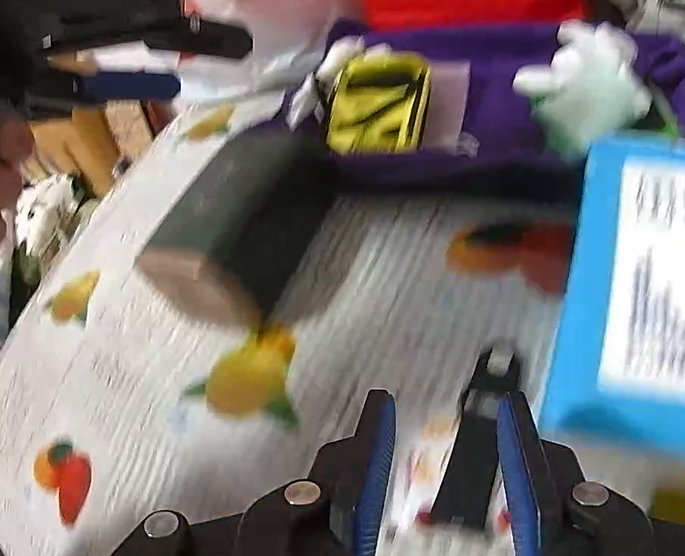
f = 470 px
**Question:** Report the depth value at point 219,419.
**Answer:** 0.251 m

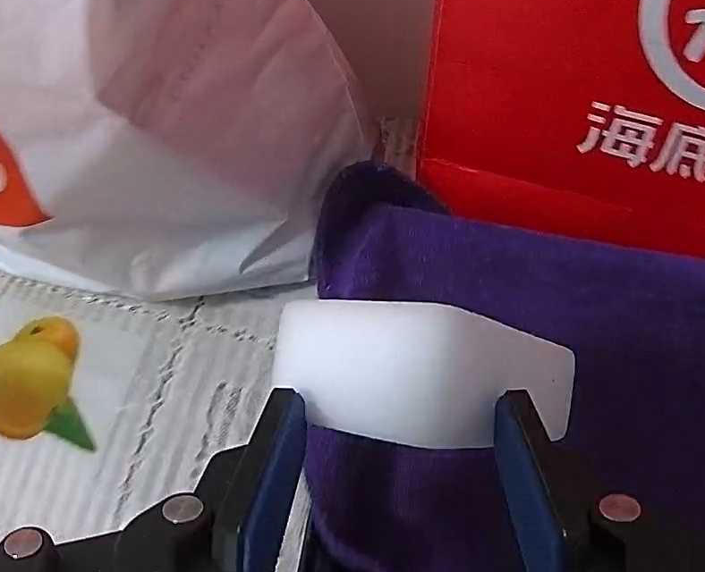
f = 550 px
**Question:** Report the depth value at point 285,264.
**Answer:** 0.234 m

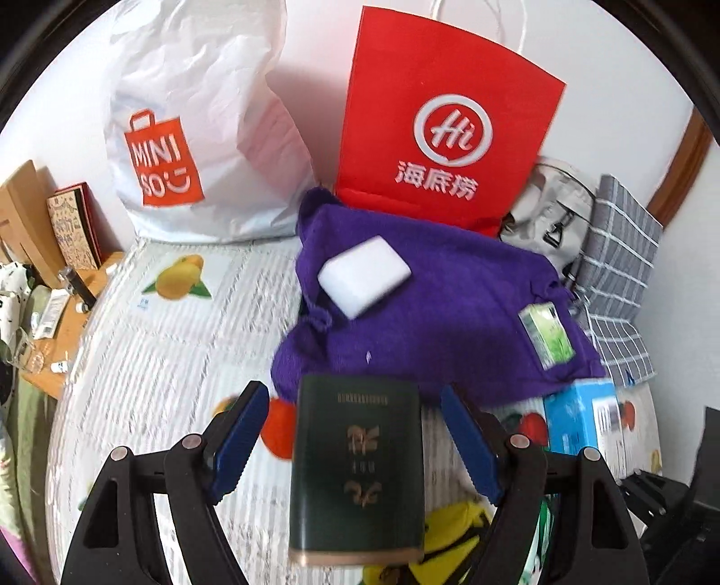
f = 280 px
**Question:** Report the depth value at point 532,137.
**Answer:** 0.215 m

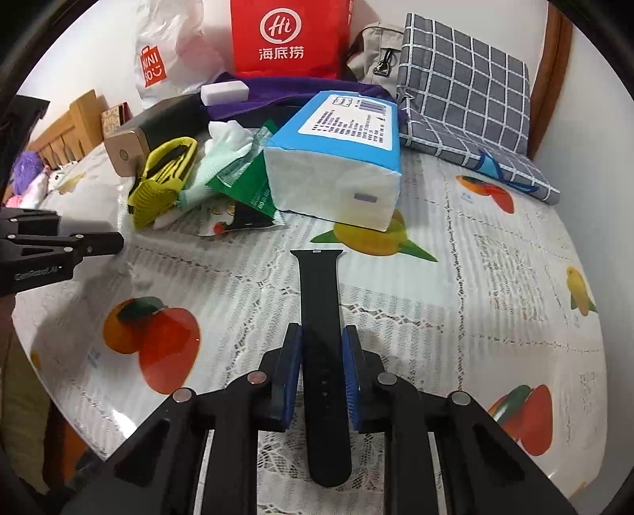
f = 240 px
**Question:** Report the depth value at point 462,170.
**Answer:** 0.244 m

